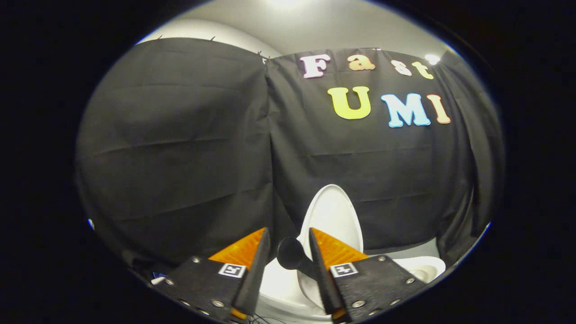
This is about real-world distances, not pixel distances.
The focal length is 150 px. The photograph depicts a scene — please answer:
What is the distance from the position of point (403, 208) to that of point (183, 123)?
4.993ft

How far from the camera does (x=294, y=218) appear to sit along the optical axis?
1.168 meters

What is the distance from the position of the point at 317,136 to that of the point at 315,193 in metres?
0.486

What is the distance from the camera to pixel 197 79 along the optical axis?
57.0 centimetres

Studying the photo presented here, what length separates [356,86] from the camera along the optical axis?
0.923 m

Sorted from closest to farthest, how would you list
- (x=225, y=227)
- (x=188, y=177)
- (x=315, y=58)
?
(x=188, y=177) → (x=225, y=227) → (x=315, y=58)

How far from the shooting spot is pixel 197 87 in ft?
1.912

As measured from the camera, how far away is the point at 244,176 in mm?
858

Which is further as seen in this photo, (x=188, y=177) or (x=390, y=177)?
(x=390, y=177)

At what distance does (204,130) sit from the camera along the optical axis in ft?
2.136

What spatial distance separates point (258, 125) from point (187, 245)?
971 mm

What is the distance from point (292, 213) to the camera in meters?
1.157

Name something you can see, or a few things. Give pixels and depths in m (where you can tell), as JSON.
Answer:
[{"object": "black cloth wall", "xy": [180, 148], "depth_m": 0.541}, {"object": "dark rounded knob", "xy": [290, 254]}]

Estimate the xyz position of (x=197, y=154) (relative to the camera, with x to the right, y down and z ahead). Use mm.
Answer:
(-470, -79, 618)

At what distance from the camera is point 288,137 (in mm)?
1090

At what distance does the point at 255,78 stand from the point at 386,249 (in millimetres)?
2003

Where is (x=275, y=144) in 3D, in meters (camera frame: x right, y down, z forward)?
(-0.127, -0.205, 1.088)

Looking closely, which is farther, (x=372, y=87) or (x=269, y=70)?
(x=269, y=70)
